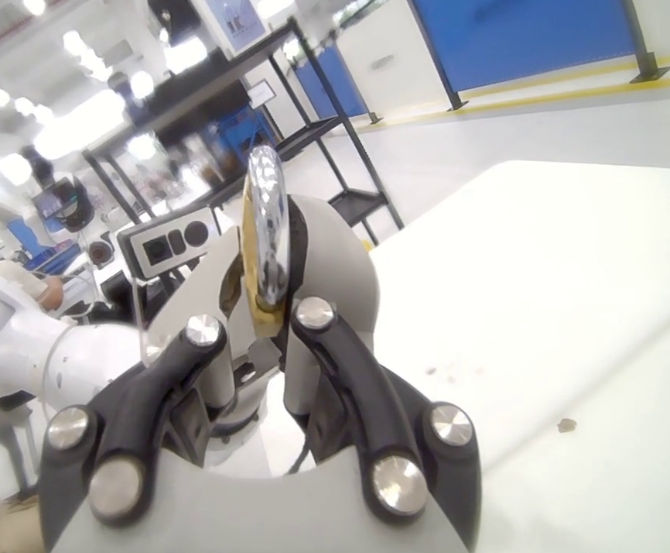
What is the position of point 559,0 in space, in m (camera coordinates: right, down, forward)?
(1.202, -1.448, 1.919)

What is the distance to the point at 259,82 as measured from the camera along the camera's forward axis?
4.086m

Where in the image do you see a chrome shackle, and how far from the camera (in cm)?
(268, 215), 8.8 cm

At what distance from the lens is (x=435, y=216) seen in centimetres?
66.6

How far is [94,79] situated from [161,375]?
714.8 cm

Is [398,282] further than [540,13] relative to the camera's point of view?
No

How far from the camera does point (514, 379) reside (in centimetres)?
37.1

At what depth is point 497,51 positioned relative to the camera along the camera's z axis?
2384mm

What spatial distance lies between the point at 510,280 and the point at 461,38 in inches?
104.93

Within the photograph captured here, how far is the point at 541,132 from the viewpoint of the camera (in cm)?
202.7

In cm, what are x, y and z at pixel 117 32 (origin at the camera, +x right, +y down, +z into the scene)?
(-328.3, -373.5, 483.0)

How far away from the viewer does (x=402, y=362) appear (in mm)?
448

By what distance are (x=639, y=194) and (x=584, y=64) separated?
2.229 metres

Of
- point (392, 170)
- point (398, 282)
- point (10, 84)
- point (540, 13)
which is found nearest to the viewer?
point (398, 282)

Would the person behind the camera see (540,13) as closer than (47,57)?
Yes

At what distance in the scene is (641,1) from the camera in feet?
5.526

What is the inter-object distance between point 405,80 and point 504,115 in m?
1.124

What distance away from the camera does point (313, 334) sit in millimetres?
84
